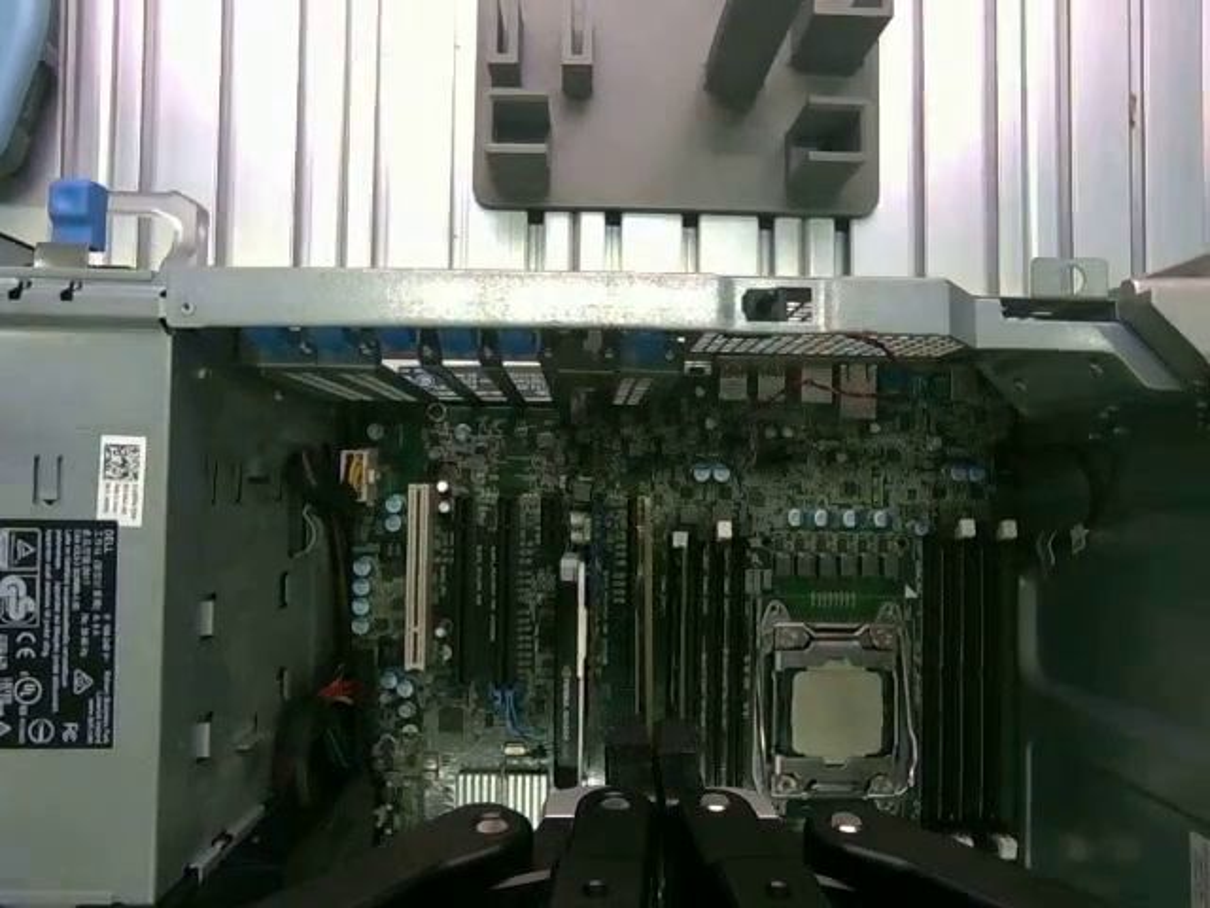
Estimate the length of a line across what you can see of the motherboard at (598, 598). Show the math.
True span ≈ 27.5 cm
Edges: (349, 608), (926, 587)
Span in the image = √((926 − 349)² + (608 − 587)²) = 577 px
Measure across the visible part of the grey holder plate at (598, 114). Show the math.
True span ≈ 18.4 cm
Edges: (478, 99), (875, 108)
Span in the image = √((875 − 478)² + (108 − 99)²) = 397 px
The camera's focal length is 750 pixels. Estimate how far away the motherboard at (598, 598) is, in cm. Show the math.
Distance from the camera = focal length × true span ÷ span in the image = 750 × 27.5 ÷ 577 = 35.7 cm
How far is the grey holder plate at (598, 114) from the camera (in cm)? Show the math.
Distance from the camera = focal length × true span ÷ span in the image = 750 × 18.4 ÷ 397 = 34.8 cm
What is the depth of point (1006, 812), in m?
0.356
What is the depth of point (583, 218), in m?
0.384
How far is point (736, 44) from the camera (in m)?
0.345
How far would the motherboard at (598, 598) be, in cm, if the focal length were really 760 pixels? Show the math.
Distance from the camera = focal length × true span ÷ span in the image = 760 × 27.5 ÷ 577 = 36.2 cm
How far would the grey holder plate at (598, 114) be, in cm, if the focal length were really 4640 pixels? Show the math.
Distance from the camera = focal length × true span ÷ span in the image = 4640 × 18.4 ÷ 397 = 215.1 cm
